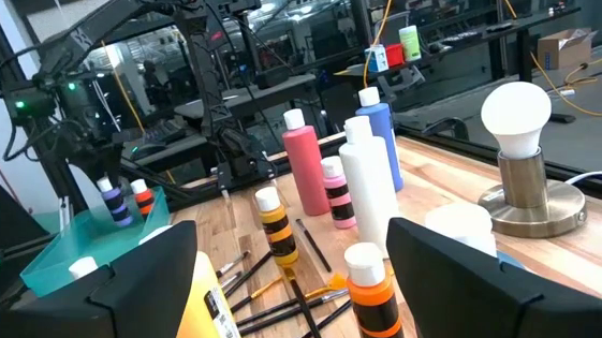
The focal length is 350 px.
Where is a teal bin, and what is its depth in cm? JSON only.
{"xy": [92, 237], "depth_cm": 73.3}
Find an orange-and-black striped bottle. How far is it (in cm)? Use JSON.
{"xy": [369, 280], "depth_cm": 24.7}
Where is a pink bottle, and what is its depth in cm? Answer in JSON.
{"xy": [299, 140], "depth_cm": 51.2}
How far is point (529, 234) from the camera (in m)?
0.36
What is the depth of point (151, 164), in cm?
111.4
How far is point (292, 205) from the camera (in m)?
0.62
